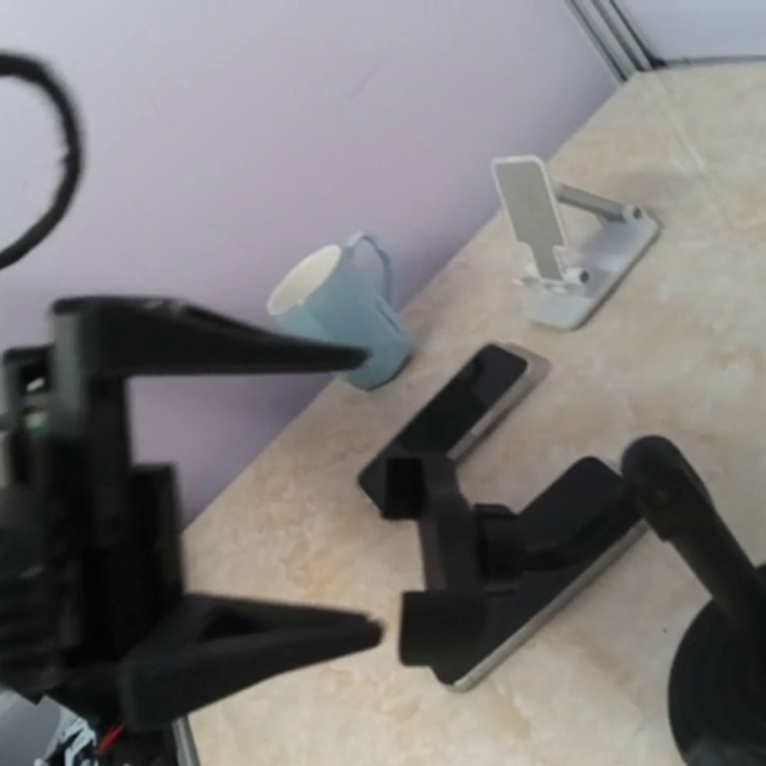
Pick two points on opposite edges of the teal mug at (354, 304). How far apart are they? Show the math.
True span: about 12.3 cm
Edge pixels: (302, 261), (411, 351)
Span in pixels = sqrt((411 - 302)^2 + (351 - 261)^2) = 141 px
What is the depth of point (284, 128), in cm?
75.0
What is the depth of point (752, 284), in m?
0.459
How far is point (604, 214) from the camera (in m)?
0.578
